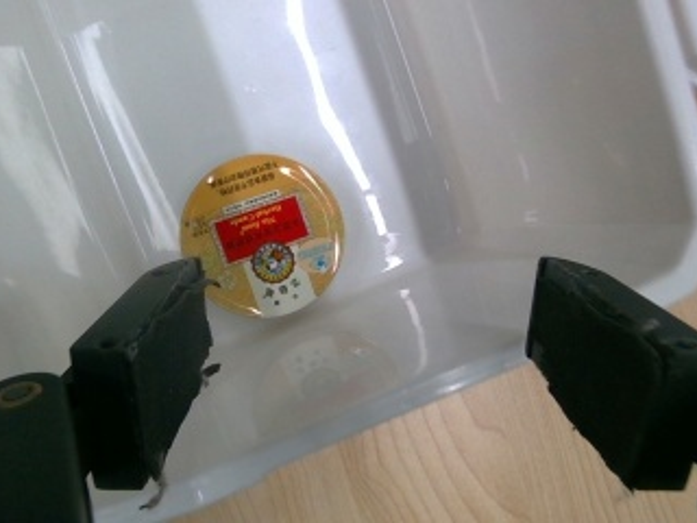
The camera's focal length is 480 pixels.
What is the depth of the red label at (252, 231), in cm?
19.6
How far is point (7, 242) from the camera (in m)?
0.209
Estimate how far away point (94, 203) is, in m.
0.214
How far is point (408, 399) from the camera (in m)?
0.109
